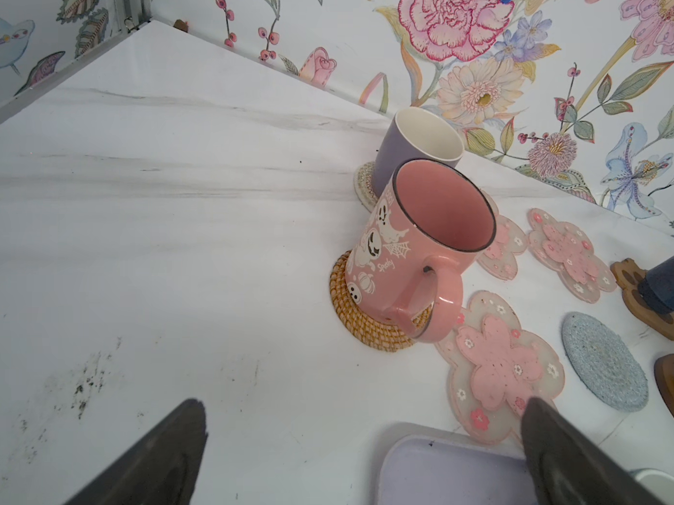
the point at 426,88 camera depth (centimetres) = 53
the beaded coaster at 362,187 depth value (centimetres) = 40
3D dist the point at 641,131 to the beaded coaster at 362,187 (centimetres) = 54
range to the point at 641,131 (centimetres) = 52
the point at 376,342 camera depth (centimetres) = 29
